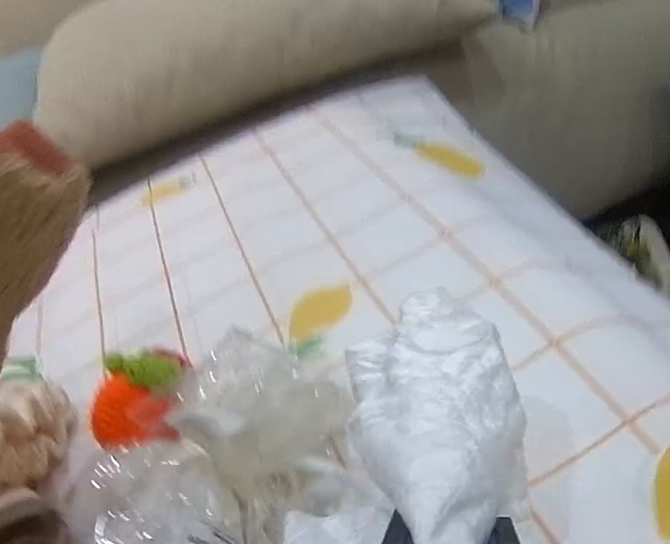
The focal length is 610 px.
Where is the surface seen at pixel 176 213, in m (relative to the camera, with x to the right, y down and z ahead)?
(-0.116, -0.045, 0.440)

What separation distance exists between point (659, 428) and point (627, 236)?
60.0 centimetres

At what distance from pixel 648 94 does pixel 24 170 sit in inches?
27.90

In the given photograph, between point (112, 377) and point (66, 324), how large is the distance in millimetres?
150

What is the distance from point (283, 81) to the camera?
1.762 feet

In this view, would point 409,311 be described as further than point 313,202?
No

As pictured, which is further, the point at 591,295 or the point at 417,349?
the point at 591,295

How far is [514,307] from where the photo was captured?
26.2 cm

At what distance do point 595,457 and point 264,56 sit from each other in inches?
17.29

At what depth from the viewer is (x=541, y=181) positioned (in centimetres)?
66.5

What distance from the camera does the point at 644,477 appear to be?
0.180 meters

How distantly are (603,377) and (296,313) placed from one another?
0.153 m

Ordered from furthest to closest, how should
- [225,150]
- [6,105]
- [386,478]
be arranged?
[6,105], [225,150], [386,478]

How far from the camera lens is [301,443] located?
19.4 centimetres

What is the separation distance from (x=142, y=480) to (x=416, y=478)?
111 millimetres

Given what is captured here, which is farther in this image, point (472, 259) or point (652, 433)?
point (472, 259)

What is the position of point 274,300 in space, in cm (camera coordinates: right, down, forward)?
(-3.1, 1.4, 32.1)

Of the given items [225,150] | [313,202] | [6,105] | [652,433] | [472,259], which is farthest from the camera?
[6,105]

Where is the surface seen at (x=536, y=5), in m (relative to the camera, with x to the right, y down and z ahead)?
(0.209, -0.310, 0.626)

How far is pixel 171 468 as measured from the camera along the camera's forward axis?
19.3 centimetres

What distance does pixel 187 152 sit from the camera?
1.784 feet

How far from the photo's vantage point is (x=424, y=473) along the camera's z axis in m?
0.120

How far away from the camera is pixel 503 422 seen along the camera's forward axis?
0.434 ft
